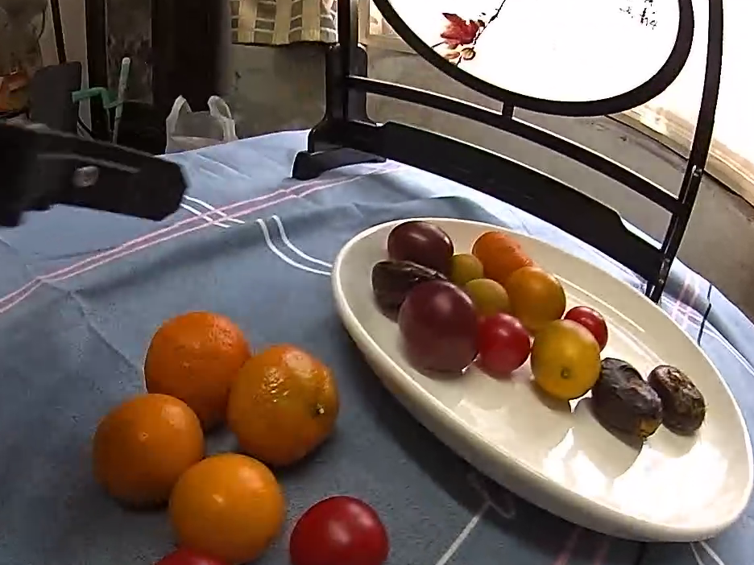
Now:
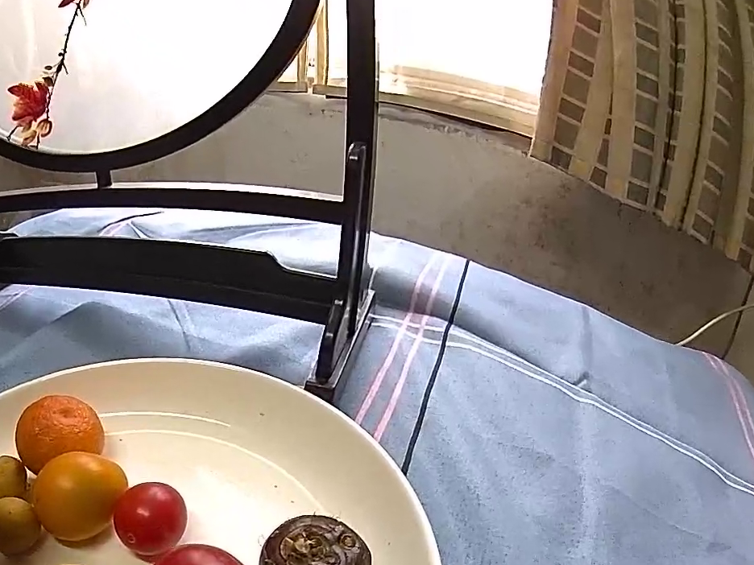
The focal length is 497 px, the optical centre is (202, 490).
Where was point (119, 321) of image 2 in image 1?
[489, 218]
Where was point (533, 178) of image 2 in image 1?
[752, 245]
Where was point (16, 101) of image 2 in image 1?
[448, 25]
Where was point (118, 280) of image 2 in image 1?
[488, 187]
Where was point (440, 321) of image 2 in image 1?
[698, 315]
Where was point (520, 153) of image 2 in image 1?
[746, 219]
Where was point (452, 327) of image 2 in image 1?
[706, 322]
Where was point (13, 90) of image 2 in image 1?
[447, 15]
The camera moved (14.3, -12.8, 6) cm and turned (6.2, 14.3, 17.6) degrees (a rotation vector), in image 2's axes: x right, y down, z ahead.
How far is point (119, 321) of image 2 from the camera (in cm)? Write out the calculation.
Same point in image 1: (489, 218)
Lens distortion: too large to triangulate
Estimated depth ≈ 34.8 cm
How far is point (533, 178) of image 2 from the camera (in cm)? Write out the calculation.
Same point in image 1: (752, 245)
Lens distortion: too large to triangulate
Estimated depth ≈ 58.8 cm
